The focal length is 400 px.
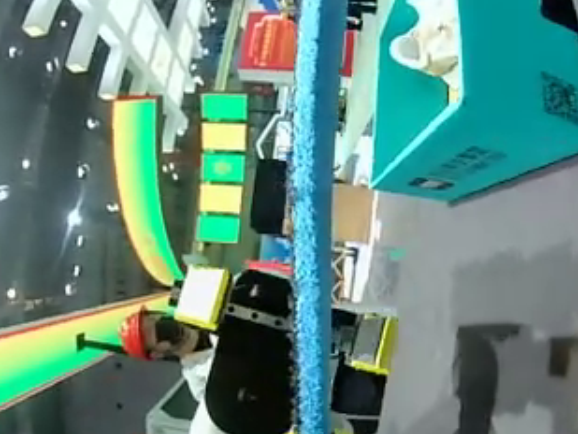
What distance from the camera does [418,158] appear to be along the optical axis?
16.62 inches

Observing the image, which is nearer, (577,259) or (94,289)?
(577,259)

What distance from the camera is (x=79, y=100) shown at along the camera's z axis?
19.944ft

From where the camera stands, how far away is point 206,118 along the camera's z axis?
25.328ft

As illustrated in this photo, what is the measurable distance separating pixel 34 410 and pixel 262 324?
23.639 ft

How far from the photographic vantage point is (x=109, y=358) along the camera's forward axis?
21.637 ft

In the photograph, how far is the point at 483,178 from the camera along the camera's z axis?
1.461 ft

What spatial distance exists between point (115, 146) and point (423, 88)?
7.270 m

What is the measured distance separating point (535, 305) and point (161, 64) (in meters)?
8.568

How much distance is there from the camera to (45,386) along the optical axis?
545.3cm

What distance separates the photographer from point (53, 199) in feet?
19.115

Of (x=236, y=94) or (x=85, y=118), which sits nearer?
(x=85, y=118)

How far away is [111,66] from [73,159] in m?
1.909

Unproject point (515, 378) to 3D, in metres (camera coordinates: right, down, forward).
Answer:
(0.244, 0.166, 0.350)

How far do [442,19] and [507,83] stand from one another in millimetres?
227

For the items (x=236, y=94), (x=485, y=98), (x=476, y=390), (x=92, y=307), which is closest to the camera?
(x=485, y=98)

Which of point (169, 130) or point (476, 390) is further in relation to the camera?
point (169, 130)

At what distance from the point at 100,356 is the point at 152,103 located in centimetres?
481.7

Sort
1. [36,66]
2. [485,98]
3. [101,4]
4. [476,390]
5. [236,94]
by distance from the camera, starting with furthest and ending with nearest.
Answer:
[236,94] > [101,4] > [36,66] > [476,390] > [485,98]

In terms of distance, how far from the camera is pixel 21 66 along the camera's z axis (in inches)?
186.27

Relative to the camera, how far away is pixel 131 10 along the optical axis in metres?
6.476

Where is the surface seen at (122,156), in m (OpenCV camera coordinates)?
(-3.105, -1.233, 6.960)

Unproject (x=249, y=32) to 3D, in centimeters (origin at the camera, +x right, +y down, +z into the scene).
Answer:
(-80.9, -367.8, 724.8)
